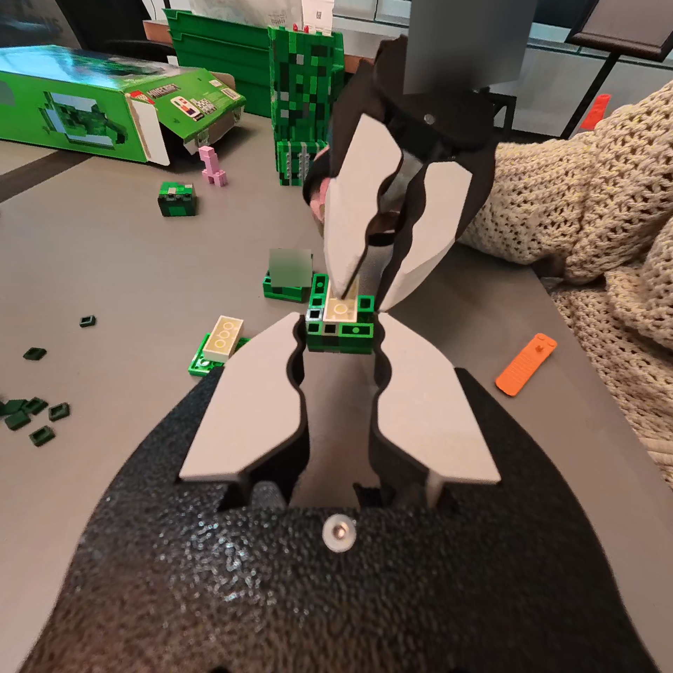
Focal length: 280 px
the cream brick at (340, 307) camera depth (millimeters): 138
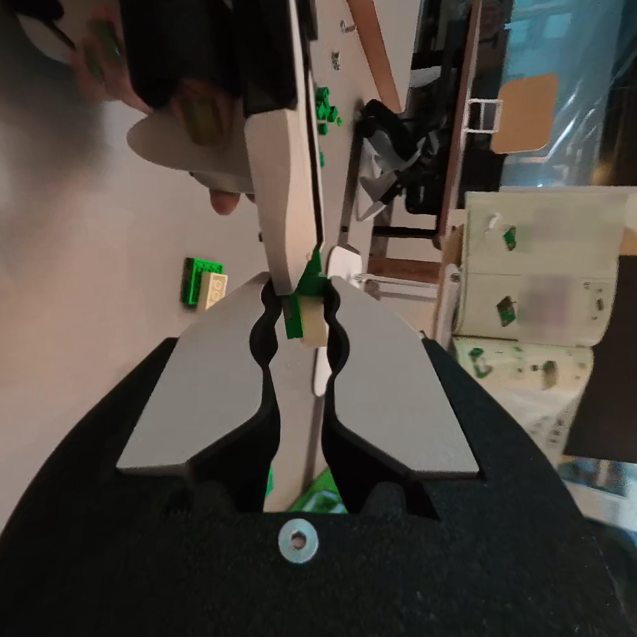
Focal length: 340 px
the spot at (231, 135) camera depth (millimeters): 100
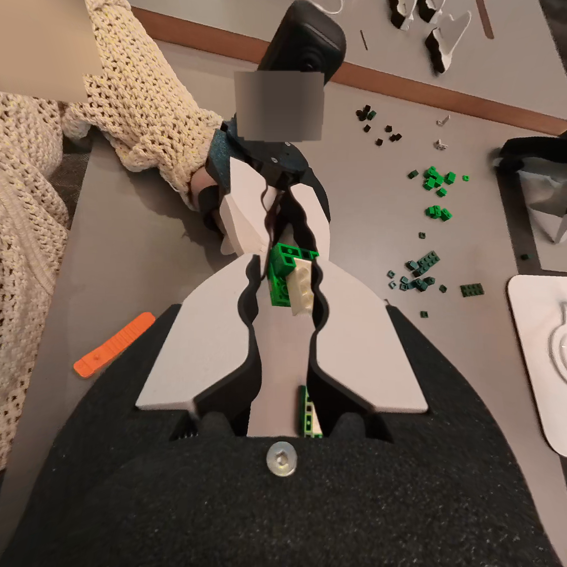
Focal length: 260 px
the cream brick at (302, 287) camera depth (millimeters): 140
